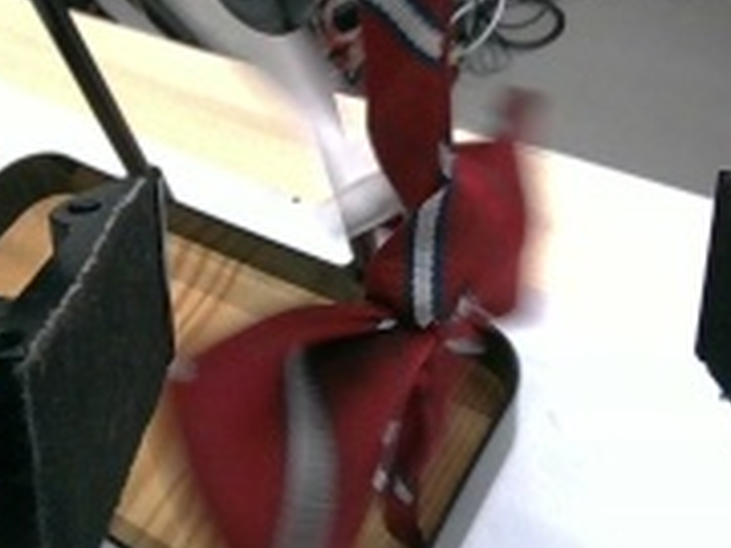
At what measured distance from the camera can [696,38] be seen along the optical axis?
1299 millimetres

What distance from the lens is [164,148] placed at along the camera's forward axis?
1.123 ft

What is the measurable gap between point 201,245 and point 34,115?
0.122 meters

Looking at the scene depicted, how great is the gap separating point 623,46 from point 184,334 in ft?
3.895

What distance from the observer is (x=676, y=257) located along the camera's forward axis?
0.291 metres

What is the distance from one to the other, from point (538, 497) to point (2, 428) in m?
0.195

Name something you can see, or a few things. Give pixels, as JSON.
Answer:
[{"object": "dark red striped tie", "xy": [412, 221]}]

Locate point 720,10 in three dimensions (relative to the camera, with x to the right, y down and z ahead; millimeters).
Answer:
(545, -406, 1334)

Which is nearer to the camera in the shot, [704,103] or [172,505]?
[172,505]

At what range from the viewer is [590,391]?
258mm

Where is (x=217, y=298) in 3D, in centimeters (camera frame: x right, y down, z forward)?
(-4.7, 0.7, 28.1)

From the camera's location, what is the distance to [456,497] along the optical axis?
216 mm

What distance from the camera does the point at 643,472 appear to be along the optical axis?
0.792ft

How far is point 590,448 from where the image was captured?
0.248 m

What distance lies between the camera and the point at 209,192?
32.2cm

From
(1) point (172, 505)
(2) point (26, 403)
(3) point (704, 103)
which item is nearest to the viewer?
(2) point (26, 403)

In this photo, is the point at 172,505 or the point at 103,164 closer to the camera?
the point at 172,505
